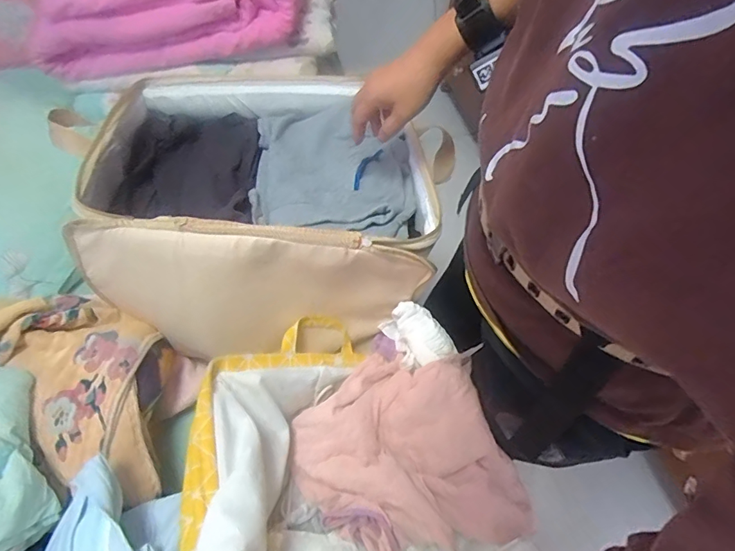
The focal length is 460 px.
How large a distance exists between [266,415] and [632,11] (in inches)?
19.80

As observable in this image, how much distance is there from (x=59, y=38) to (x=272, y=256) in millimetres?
581

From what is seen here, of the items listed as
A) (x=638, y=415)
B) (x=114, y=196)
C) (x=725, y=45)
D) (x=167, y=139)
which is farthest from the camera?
(x=167, y=139)

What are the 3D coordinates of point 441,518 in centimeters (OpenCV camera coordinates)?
(8.4, 28.2, 53.7)

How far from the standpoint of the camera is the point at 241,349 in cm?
62.5

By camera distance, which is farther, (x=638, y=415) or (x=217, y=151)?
(x=217, y=151)

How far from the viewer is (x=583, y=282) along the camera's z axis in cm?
20.4

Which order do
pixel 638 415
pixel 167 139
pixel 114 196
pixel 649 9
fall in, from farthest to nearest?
pixel 167 139
pixel 114 196
pixel 638 415
pixel 649 9

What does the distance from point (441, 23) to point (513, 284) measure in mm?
277

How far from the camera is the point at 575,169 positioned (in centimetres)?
21.6

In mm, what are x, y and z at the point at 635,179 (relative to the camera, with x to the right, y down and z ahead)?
(108, -39, 193)

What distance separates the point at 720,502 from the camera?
16.2 cm

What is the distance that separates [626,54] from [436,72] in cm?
33.0

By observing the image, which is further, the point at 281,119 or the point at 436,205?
the point at 281,119

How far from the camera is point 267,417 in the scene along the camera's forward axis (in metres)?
0.544

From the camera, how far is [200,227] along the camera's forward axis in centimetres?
50.5

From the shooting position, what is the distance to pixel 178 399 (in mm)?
659

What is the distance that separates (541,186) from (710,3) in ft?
0.291

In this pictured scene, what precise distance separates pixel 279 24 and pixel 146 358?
0.594 metres

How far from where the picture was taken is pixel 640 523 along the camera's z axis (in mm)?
887

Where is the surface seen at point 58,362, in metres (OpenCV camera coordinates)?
(-0.384, 0.108, 0.543)

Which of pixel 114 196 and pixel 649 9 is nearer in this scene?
pixel 649 9

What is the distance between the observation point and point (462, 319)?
2.888 ft
